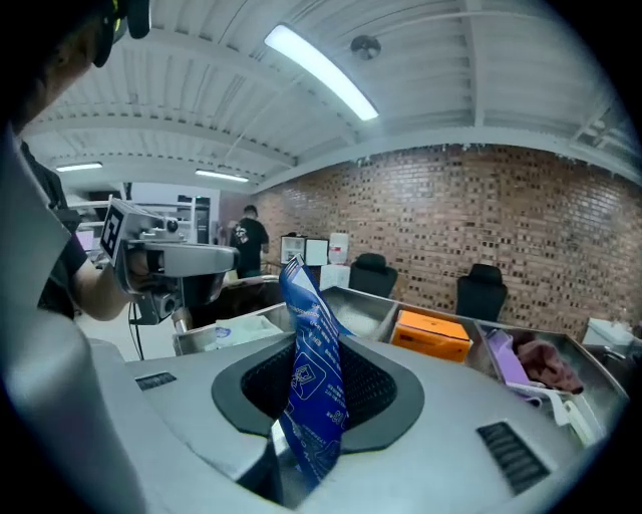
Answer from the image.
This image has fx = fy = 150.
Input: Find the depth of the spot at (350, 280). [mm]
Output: 2020 mm.
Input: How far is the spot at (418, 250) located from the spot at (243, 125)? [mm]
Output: 3926 mm.
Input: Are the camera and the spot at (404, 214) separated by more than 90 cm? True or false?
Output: True.
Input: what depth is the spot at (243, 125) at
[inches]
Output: 90.1 in.
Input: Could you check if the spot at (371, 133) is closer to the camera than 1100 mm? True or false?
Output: False.
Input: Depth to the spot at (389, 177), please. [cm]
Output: 216.4 cm.
